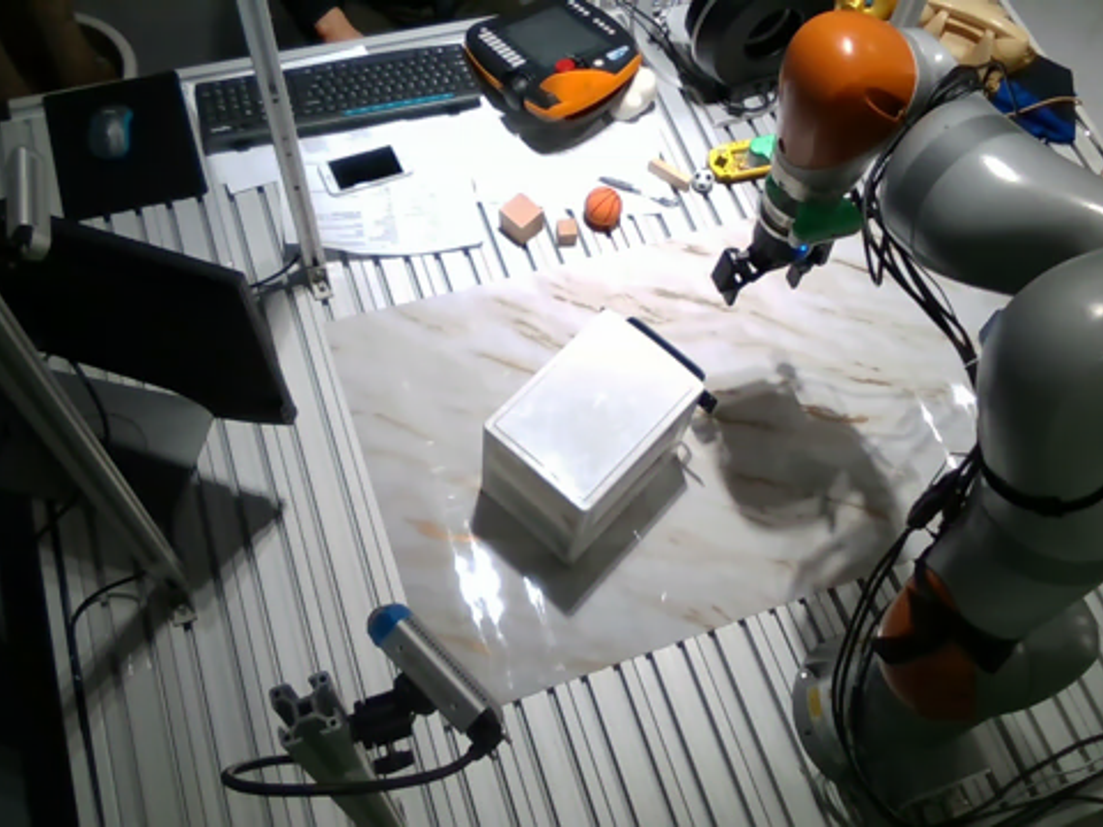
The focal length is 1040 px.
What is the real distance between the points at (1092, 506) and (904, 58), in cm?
44.7
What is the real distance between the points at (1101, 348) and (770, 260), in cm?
58.7
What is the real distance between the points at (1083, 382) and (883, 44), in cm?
41.2
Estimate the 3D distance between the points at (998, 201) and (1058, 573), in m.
0.307
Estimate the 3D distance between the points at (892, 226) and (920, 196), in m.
0.054
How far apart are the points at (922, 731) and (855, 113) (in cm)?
59.1
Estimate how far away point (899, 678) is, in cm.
97.4
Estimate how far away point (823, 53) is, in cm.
95.6
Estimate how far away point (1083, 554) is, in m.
0.839
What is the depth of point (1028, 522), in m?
0.838
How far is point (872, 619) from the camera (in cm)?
101.8
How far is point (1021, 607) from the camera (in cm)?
88.8
